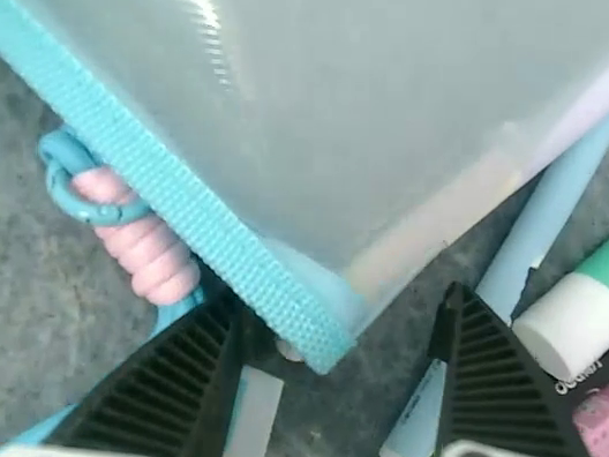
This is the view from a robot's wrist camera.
please estimate depth for the glue stick at (600, 308)
I need it in m.
=> Estimated at 0.130 metres.
Camera-to-pixel (558, 246) range, in m?
=> Pixel (558, 246) sits about 0.145 metres away.
How far are pixel (352, 219) and the glue stick at (600, 308) from each other, in m?
=> About 0.065 metres.
how far between pixel (376, 185) and pixel (587, 79)
I need it in m.
=> It's about 0.068 metres.
What's the camera depth reading for pixel (352, 219), in m?
=> Somewhere near 0.130 metres.
What distance separates pixel (506, 130) from the camera, in m?
=> Close to 0.138 metres.
how far away is pixel (587, 79) from the camera in this shot
I need it in m.
=> 0.143 metres or so.
how far is pixel (558, 246) from pixel (186, 57) in real life
I need it in m.
=> Straight line: 0.111 metres.
